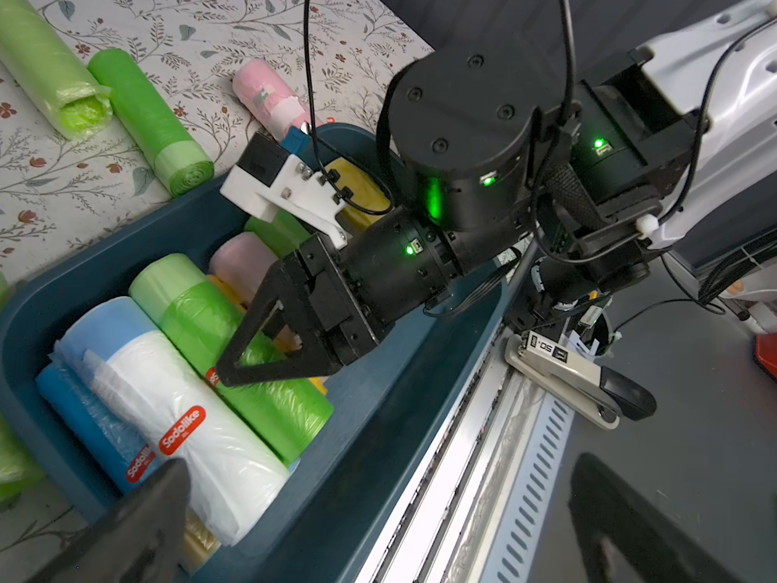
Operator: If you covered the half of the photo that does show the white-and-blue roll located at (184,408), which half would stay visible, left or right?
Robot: right
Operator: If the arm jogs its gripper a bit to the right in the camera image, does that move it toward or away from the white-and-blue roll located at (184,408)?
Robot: away from
